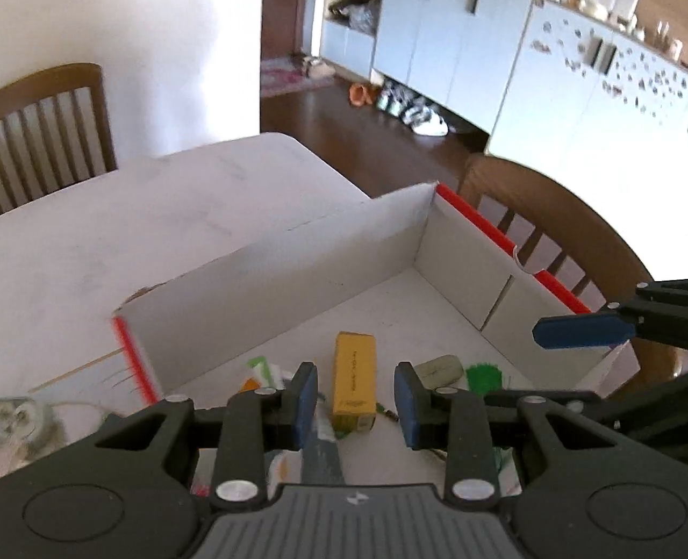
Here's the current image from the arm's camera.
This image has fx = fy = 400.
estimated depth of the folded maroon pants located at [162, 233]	not visible
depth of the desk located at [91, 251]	0.392 metres
